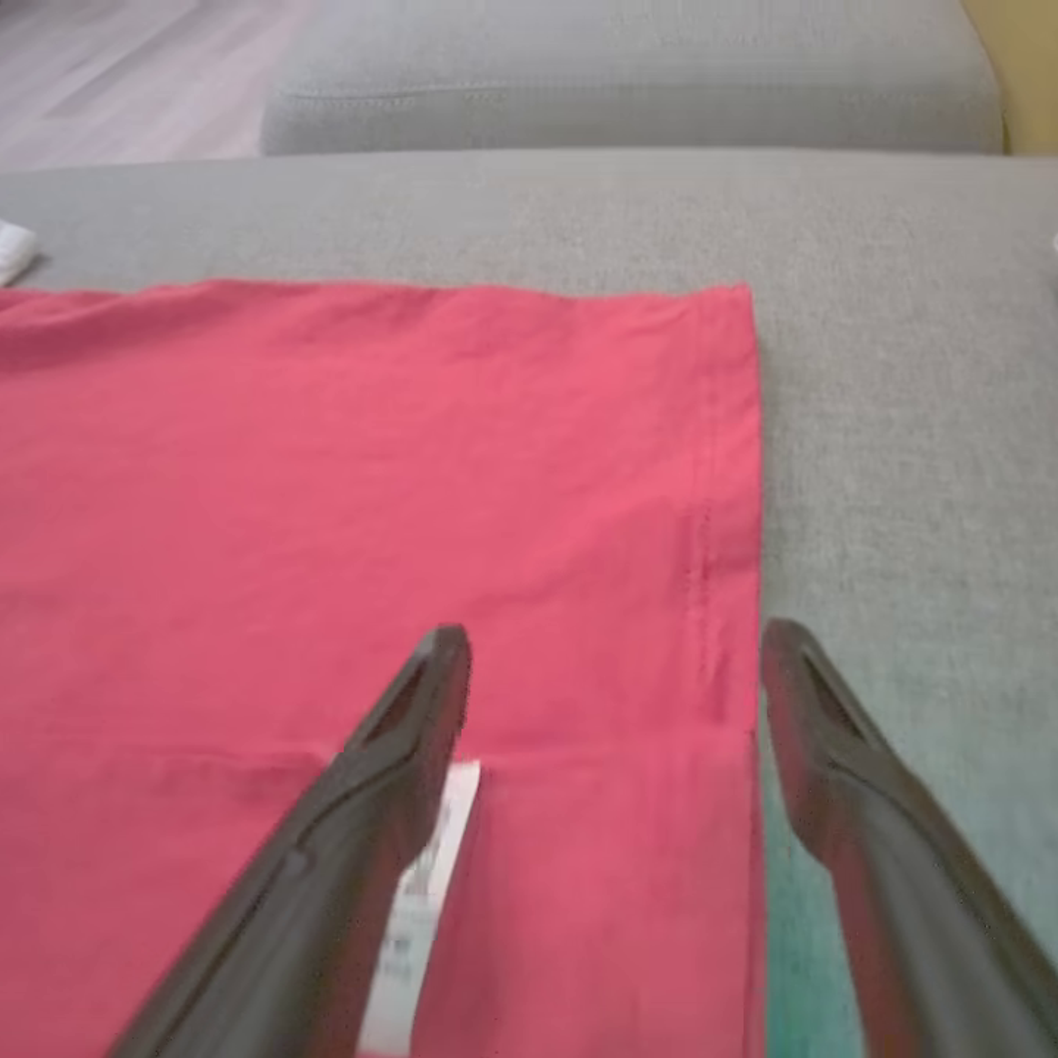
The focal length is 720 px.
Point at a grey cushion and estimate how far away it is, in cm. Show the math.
Pixel: (435, 75)
Edge pixels: (276, 77), (992, 75)
Size in the image = sqrt((992 - 276)**2 + (77 - 75)**2) = 716 px
Actual size ~ 51.5 cm
Depth = focal length * actual size / size in the image = 720 * 51.5 / 716 = 51.8 cm
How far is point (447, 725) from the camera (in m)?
0.095
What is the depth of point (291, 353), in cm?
22.5
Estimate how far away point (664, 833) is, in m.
0.133
